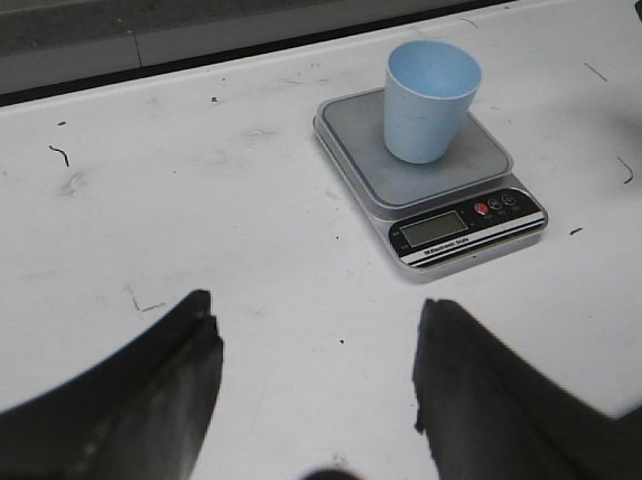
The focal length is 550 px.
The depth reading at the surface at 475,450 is 9.3 cm.
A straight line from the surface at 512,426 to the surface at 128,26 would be 55.7 cm long.
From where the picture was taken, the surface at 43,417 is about 7.2 cm away.
